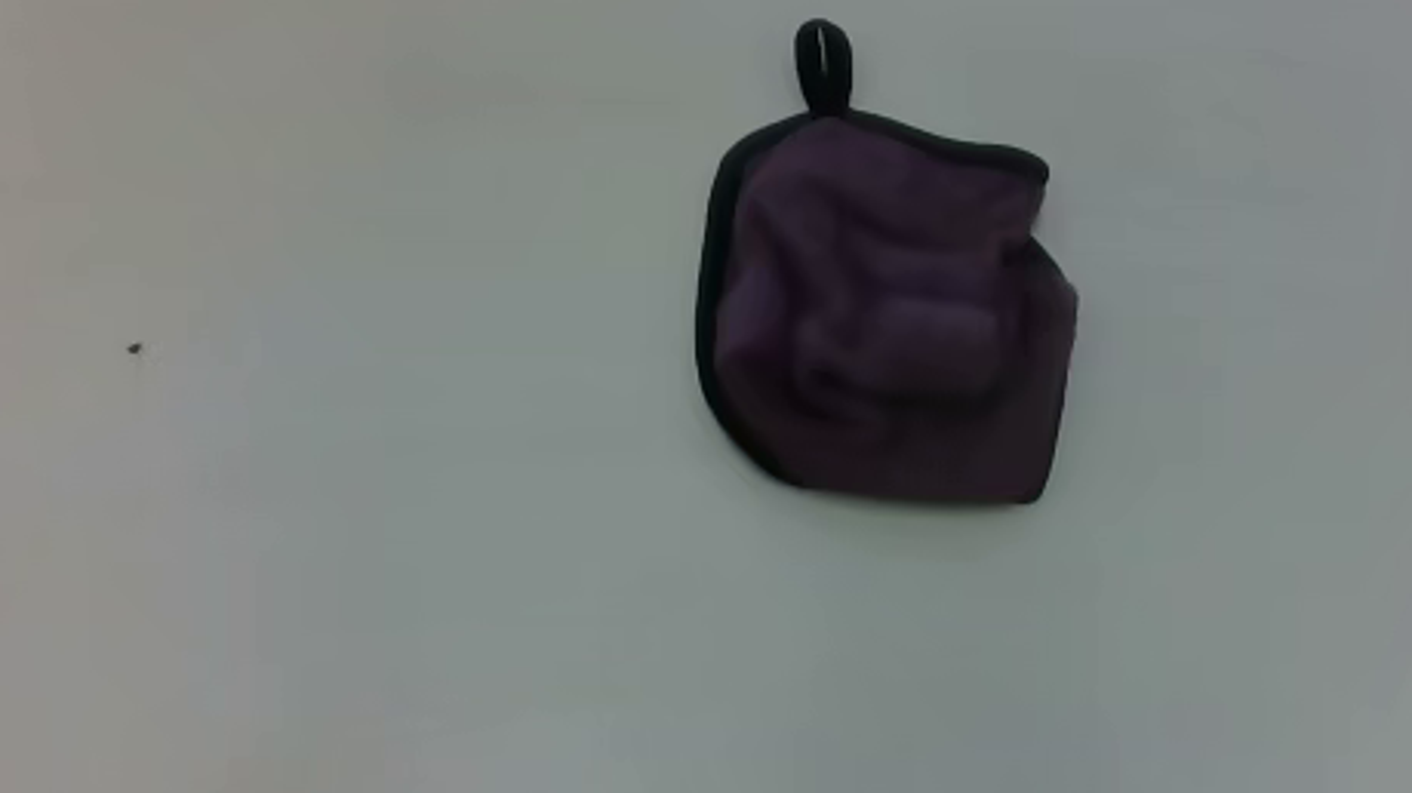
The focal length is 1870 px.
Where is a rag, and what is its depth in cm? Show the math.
Location: (887, 345)
Opposite edges: (706, 242), (1075, 291)
Span in pixels = sqrt((1075 - 706)**2 + (291 - 242)**2) = 372 px
Real span ~ 11.7 cm
Depth = focal length * real span / span in pixels = 1870 * 11.7 / 372 = 58.8 cm
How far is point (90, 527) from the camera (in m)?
0.546
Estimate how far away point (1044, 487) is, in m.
0.562
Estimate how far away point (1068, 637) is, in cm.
53.6
